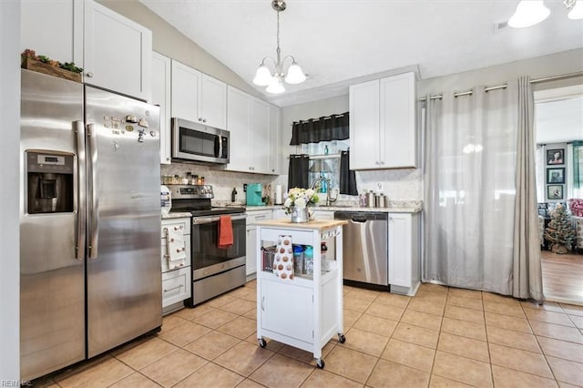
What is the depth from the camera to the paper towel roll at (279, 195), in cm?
464.1
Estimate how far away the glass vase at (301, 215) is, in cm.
215.2
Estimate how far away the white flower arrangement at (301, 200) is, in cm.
217.8
